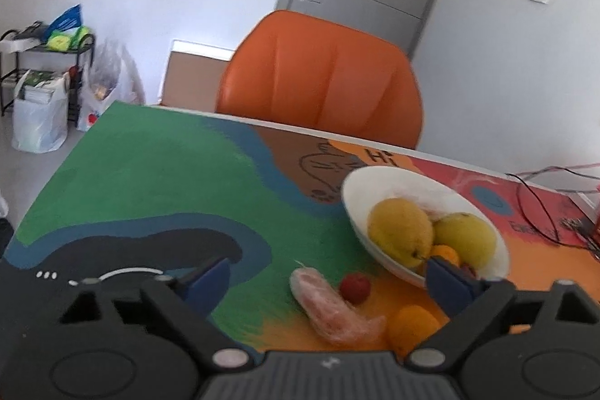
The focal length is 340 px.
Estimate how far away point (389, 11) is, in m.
1.793
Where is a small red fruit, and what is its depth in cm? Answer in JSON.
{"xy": [354, 288], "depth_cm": 26.2}
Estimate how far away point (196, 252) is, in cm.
25.9
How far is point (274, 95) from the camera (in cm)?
73.4
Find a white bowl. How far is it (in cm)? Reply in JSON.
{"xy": [369, 185], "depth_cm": 38.6}
